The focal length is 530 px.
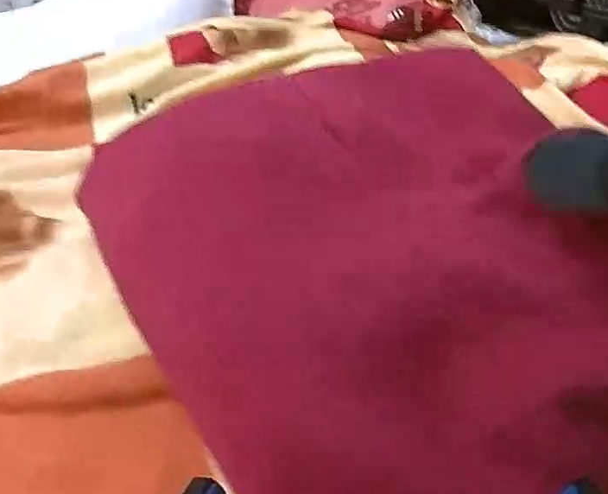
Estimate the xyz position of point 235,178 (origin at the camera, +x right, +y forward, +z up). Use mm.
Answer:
(-26, 197, 26)

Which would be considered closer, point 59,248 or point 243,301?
point 243,301

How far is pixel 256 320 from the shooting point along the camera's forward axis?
6.32 inches

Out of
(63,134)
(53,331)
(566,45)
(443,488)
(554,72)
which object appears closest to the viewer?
(443,488)

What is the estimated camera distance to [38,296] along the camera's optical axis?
0.736 ft

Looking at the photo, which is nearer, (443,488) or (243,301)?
(443,488)

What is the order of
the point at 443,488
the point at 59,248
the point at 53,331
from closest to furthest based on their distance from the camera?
the point at 443,488 < the point at 53,331 < the point at 59,248

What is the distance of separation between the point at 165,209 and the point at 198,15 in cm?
64.3

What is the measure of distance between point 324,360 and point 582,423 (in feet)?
0.25

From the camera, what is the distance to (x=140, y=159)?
225 mm

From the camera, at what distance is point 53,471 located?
171mm

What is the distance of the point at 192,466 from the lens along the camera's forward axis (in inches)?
6.85

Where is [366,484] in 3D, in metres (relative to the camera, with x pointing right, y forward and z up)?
(0.015, 0.129, -0.062)

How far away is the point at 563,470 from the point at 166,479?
0.13m

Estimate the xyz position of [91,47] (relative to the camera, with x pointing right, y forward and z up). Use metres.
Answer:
(-0.303, 0.672, 0.288)

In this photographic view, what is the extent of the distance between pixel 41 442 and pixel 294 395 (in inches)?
4.44

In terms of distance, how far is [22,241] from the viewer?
0.28m

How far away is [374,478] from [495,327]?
0.06 m

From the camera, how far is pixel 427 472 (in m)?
0.13

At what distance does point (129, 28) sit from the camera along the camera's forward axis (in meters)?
0.69

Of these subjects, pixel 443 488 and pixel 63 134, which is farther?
pixel 63 134

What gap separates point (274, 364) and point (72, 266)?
14.2 cm

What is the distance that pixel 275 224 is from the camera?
0.18 meters
